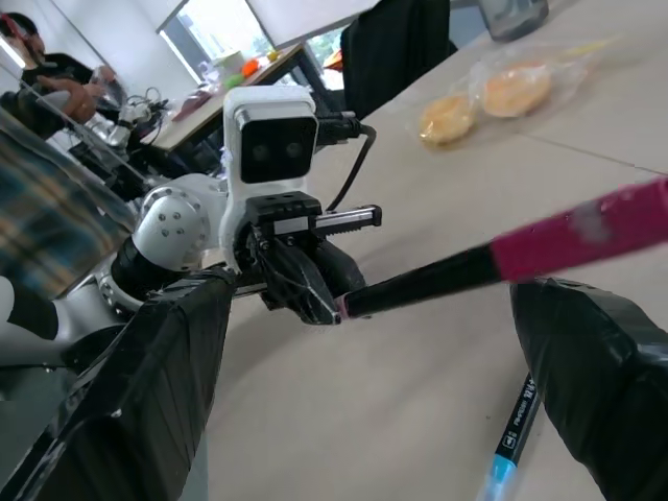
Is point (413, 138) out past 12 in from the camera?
Yep.
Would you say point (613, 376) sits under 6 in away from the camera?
Yep.
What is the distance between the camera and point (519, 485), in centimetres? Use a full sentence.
The estimated depth of point (519, 485) from the camera is 19.0 cm.
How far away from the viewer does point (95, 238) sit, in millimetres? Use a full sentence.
Along the camera's viewing axis, point (95, 238) is 910 mm out.
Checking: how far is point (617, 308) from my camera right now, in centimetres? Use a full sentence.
Point (617, 308) appears at a camera distance of 7.0 cm.
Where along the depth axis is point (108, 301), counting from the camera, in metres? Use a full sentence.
From where the picture was taken, point (108, 301) is about 0.338 m away.
